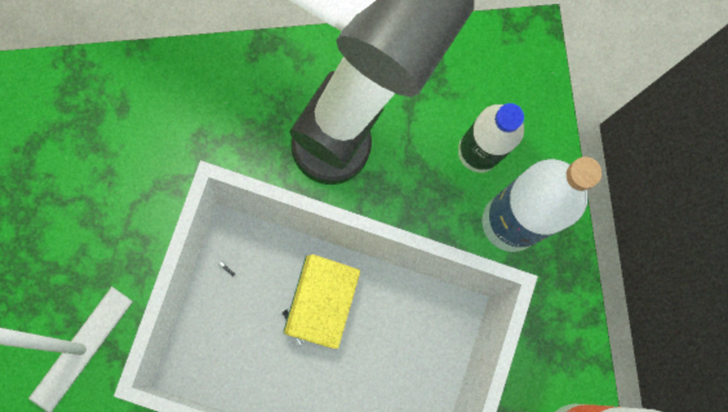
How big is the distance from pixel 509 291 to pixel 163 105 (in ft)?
1.579

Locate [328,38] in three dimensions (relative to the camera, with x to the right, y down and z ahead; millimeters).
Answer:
(-45, -212, 1275)

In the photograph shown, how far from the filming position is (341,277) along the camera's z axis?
1.172 m

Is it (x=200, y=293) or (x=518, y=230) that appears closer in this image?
(x=518, y=230)

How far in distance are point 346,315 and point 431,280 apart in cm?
12.6

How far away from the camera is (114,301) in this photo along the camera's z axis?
1183mm

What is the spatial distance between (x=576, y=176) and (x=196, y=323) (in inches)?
19.59

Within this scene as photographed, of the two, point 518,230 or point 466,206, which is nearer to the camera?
point 518,230

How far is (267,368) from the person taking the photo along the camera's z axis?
1.194 meters

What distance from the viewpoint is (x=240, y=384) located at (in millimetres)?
1188

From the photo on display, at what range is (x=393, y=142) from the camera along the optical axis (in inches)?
49.58

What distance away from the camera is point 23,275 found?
1.191m

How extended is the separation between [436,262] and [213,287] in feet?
0.920

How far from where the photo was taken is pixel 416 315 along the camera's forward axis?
4.007 feet

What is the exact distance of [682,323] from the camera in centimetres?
178.5

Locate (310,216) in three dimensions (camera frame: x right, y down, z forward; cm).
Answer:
(-5.8, 1.1, 109.0)
